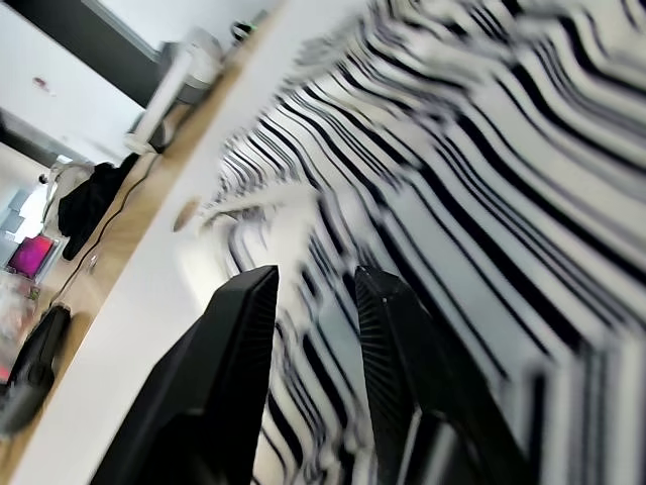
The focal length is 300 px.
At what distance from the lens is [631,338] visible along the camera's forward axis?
0.234 ft

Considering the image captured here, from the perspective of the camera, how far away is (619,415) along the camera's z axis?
0.221ft

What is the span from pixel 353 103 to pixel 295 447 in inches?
7.95

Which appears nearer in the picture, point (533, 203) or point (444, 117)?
point (533, 203)

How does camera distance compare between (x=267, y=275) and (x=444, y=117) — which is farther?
(x=444, y=117)

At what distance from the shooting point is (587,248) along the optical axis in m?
0.085

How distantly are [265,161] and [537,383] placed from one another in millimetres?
232

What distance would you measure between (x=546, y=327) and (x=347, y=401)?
0.219ft

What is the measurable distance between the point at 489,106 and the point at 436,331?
113 millimetres

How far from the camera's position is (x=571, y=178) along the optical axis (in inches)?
3.77

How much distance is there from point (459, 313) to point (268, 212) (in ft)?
0.453

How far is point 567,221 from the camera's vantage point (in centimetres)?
9.1

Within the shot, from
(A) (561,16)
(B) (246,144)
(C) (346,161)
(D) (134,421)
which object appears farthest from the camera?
(B) (246,144)

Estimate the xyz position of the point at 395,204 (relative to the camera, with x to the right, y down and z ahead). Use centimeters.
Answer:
(3.2, -2.5, 13.9)

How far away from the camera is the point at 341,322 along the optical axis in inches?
4.90

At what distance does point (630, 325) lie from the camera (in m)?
0.073

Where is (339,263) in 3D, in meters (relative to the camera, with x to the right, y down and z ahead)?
(0.007, 0.001, 0.140)

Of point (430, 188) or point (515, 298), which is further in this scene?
point (430, 188)

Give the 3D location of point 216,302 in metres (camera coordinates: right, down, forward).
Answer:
(-0.026, 0.010, 0.072)

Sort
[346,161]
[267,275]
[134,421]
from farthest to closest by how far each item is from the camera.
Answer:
[346,161] → [267,275] → [134,421]

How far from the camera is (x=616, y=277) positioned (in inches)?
3.07

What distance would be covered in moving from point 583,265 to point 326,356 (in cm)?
8.8

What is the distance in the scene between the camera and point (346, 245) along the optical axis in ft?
0.470
